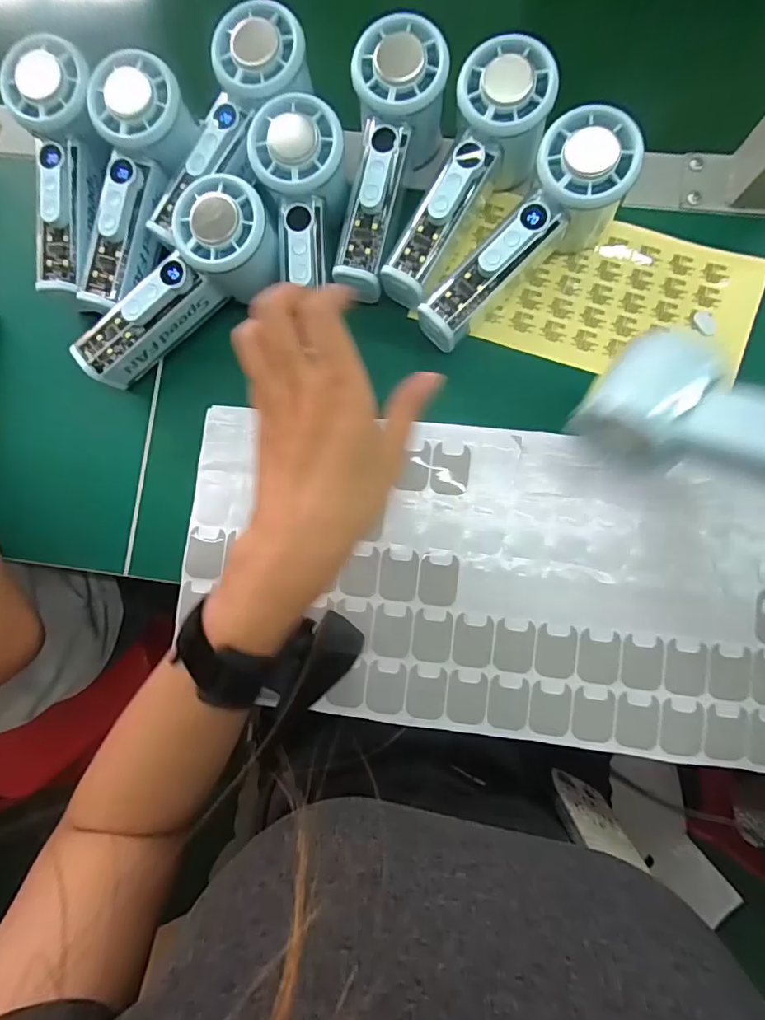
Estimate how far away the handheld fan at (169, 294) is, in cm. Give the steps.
Opposite edges: (256, 190), (113, 388)
Actual span ≈ 15.9 cm
Span in the image = √((256 − 113)² + (388 − 190)²) = 244 px
Focal length ≈ 490 px
Depth = focal length × actual span ÷ span in the image = 490 × 15.9 ÷ 244 = 31.9 cm
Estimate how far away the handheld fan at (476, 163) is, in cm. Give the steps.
Opposite edges: (523, 34), (414, 310)
Actual span ≈ 18.8 cm
Span in the image = √((523 − 414)² + (310 − 34)²) = 297 px
Depth = focal length × actual span ÷ span in the image = 490 × 18.8 ÷ 297 = 31.0 cm
